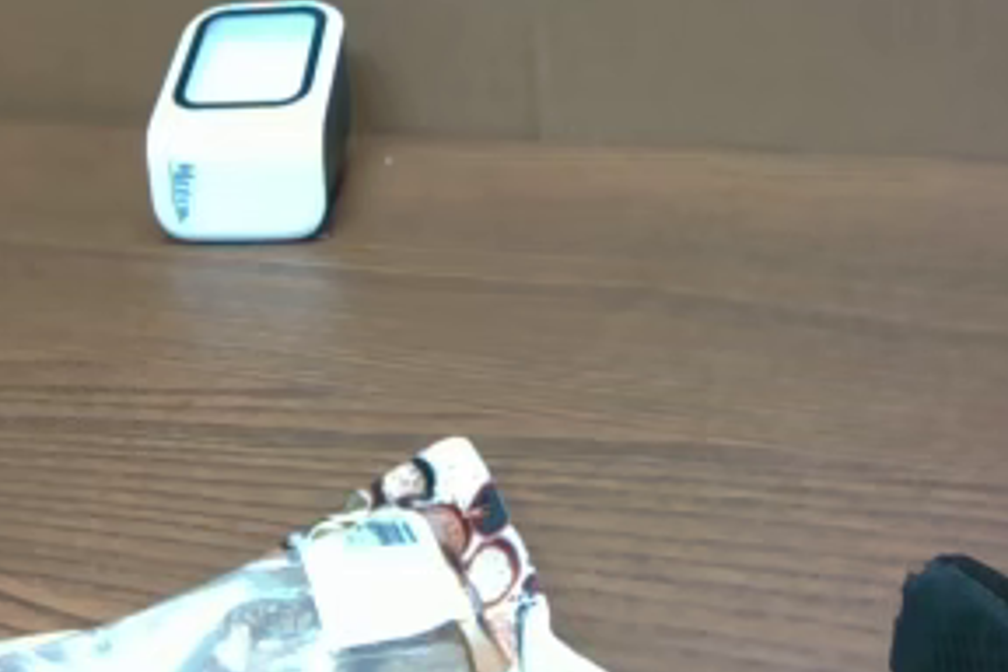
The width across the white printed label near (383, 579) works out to 37 millimeters.
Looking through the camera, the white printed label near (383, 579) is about 309 millimeters away.
